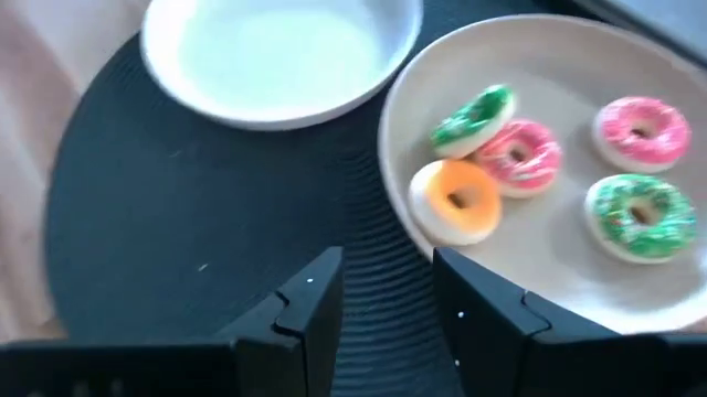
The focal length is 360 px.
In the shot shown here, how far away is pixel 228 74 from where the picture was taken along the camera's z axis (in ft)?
0.858

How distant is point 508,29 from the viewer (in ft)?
0.769

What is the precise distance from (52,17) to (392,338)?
381 mm

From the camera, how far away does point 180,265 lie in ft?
0.667

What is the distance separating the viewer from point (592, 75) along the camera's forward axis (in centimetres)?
23.4

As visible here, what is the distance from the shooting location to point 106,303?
196 millimetres

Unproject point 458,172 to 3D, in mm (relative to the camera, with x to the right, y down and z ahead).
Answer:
(55, -15, 196)

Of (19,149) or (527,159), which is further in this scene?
(19,149)

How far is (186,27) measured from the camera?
27.7 centimetres

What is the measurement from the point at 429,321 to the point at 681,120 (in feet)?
0.609

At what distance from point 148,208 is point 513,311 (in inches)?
8.72

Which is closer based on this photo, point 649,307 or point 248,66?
point 649,307

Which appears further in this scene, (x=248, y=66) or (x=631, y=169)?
(x=248, y=66)

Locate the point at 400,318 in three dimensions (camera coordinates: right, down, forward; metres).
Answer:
(0.022, 0.062, 0.186)

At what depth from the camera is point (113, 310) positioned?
7.62 inches

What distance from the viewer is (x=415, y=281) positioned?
194 mm

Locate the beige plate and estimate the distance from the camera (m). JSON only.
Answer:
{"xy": [552, 66], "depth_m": 0.240}

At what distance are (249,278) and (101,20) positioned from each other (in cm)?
27.2
